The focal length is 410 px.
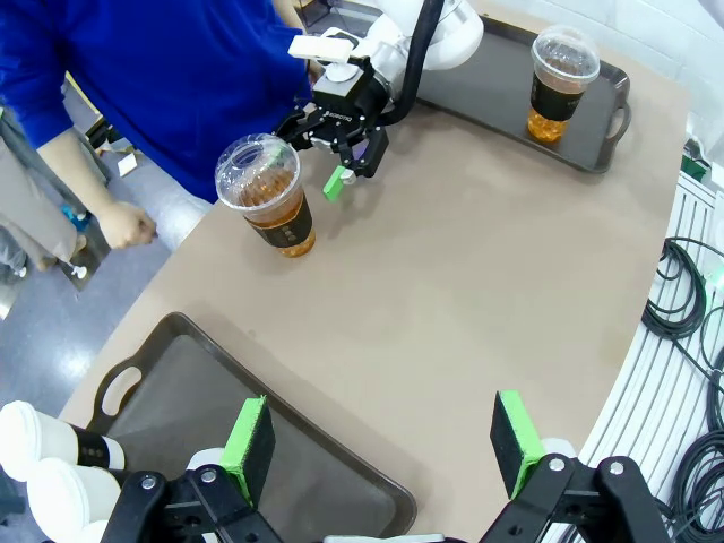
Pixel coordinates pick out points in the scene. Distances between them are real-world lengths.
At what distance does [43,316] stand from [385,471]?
1.989 metres

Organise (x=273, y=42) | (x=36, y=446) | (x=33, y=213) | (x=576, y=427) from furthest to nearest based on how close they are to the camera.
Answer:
(x=33, y=213), (x=273, y=42), (x=576, y=427), (x=36, y=446)

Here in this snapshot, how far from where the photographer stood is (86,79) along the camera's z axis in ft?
1.520

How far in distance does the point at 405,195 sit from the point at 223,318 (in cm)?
29.2

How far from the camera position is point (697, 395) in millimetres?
498

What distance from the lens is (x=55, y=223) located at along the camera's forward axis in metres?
1.441

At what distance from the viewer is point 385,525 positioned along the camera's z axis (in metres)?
0.387

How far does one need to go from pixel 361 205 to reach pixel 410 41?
22.9 cm

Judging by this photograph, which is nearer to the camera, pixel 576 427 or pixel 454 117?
pixel 576 427

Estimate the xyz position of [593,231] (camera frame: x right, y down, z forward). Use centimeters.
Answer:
(31.1, -6.2, 48.7)

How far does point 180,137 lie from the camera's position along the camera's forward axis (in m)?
0.590

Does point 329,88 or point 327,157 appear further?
point 327,157

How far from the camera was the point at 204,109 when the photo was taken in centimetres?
57.2

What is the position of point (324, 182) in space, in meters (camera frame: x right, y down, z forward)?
(-0.053, -0.135, 0.572)

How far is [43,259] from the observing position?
5.137ft

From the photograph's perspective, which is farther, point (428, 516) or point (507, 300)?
point (507, 300)

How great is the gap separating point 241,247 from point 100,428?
32.6cm

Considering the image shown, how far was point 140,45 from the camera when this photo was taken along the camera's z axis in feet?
1.459

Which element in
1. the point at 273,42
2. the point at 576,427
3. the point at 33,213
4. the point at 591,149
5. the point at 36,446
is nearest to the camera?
the point at 36,446

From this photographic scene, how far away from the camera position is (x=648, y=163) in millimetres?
514

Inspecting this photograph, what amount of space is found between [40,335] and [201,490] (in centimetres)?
214.1

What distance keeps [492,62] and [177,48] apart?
0.518 m

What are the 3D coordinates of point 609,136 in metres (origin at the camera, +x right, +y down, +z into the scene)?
(0.389, -0.221, 0.535)
